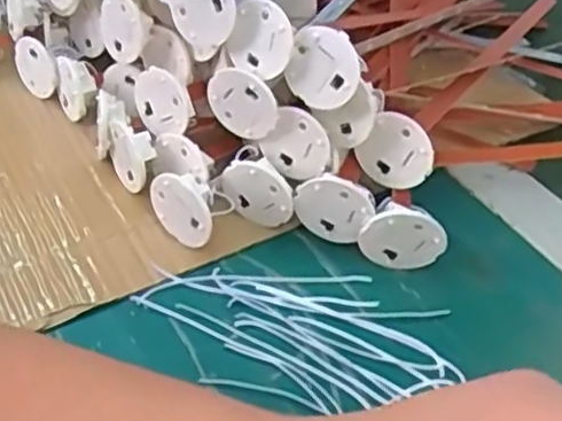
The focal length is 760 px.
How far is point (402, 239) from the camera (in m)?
0.349
